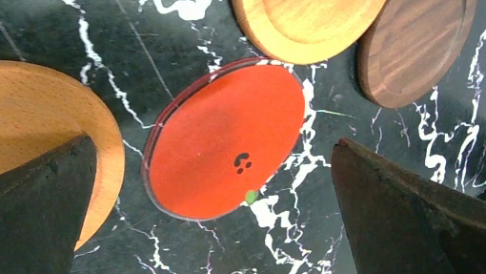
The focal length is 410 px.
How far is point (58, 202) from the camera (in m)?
0.114
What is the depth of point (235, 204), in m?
0.215
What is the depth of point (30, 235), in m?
0.097
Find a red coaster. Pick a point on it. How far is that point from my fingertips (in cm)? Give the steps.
Where the fingertips would meet: pixel (210, 140), depth ≈ 14.9 cm
Red coaster: pixel (225, 139), depth ≈ 19.1 cm
Forward = object depth - fingertip depth = 19.1 - 14.9 = 4.2 cm
Right of the fingertips ≈ 0.6 cm
Down from the fingertips ≈ 0.5 cm
Distance = sqrt(forward^2 + right^2 + down^2) = sqrt(4.2^2 + 0.6^2 + 0.5^2) = 4.3 cm
